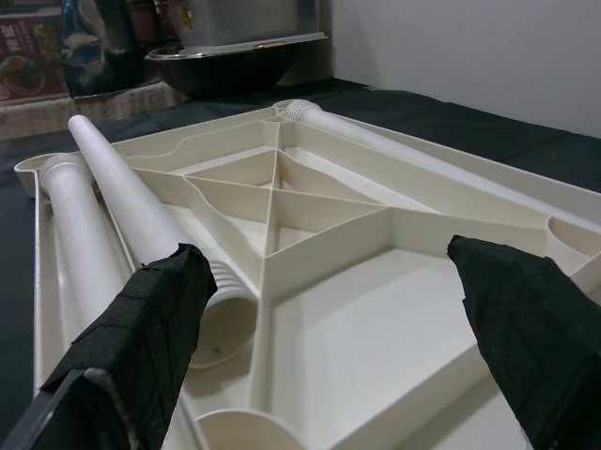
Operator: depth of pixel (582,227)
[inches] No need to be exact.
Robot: 9 inches.
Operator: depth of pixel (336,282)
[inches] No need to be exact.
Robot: 10 inches.
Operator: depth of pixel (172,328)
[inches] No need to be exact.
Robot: 3 inches.
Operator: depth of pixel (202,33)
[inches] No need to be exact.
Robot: 30 inches.
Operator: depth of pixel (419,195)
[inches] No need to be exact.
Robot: 13 inches.
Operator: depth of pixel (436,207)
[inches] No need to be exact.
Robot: 12 inches.
